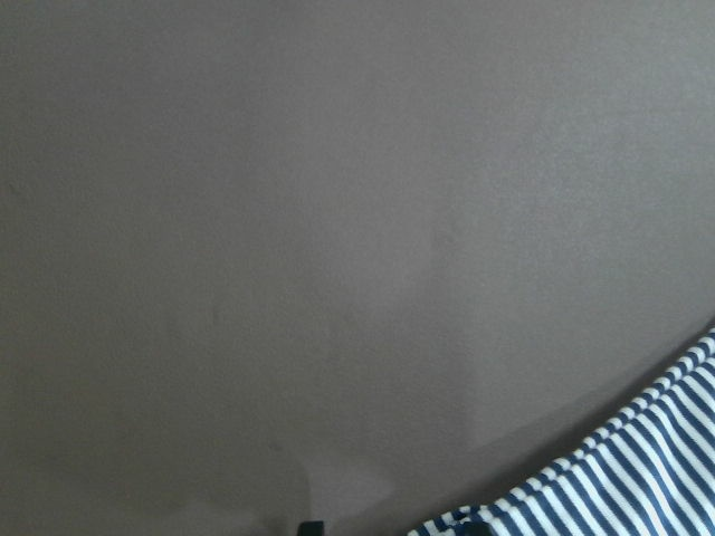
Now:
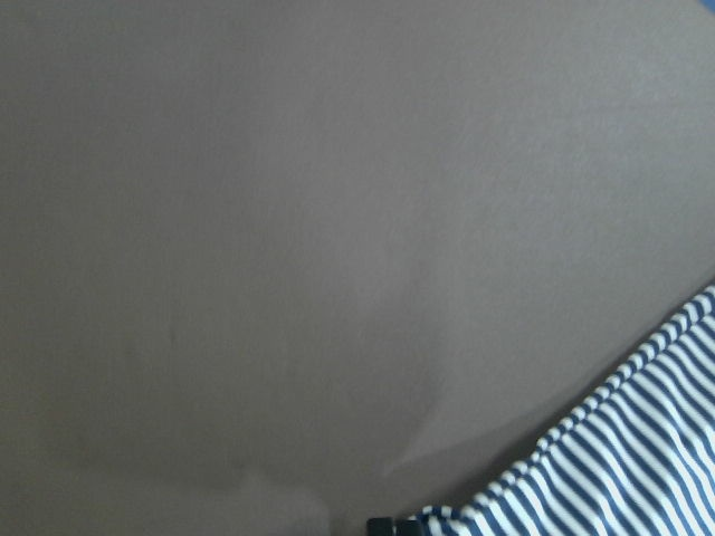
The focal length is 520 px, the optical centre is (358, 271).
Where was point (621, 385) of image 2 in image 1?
[671, 387]
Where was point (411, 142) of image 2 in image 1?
[462, 121]
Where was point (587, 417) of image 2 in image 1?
[636, 416]
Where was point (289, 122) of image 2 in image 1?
[337, 94]
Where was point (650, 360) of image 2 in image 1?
[700, 363]
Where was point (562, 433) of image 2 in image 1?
[611, 432]
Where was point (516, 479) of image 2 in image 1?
[558, 475]
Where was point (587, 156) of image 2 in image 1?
[642, 144]
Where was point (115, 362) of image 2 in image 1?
[149, 335]
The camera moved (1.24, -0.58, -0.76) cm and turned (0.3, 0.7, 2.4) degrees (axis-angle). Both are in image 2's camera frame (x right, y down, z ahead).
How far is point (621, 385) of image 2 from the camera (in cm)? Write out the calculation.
Same point in image 1: (671, 387)
Lens distortion: small
Corrected for the turn = (671, 387) rotated by (-0.3, -0.7, -2.4) degrees = (667, 376)
Disparity in x = 667 − 621 = 46 px
Pixels from centre = 667 − 358 = 309 px
Depth = (focal length × move right − pixels from centre × move ahead) ÷ disparity = (520 × 1.24 − 309 × (-0.76)) ÷ 46 = (644.8 − (-234.84)) ÷ 46 = 879.64 ÷ 46 = 19.1 cm
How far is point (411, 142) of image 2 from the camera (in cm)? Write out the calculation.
Same point in image 1: (462, 121)
Lens distortion: small
Corrected for the turn = (462, 121) rotated by (-0.3, -0.7, -2.4) degrees = (449, 120)
Disparity in x = 449 − 411 = 38 px
Pixels from centre = 449 − 358 = 91 px
Depth = (focal length × move right − pixels from centre × move ahead) ÷ disparity = (520 × 1.24 − 91 × (-0.76)) ÷ 38 = (644.8 − (-69.16)) ÷ 38 = 713.96 ÷ 38 = 18.8 cm
